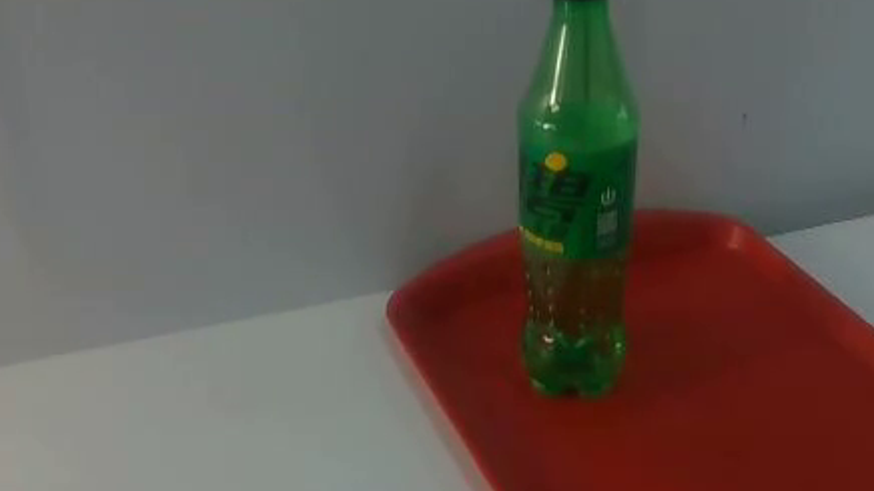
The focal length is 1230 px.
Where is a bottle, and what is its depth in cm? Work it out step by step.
Location: (578, 115)
Edge pixels: (520, 171), (634, 171)
Apparent size = 634 − 520 = 114 px
Actual size ≈ 5.6 cm
Distance from the camera = focal length × actual size / apparent size = 1230 × 5.6 / 114 = 60.4 cm
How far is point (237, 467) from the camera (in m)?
0.648
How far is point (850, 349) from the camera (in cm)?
71.3
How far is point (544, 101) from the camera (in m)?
0.584
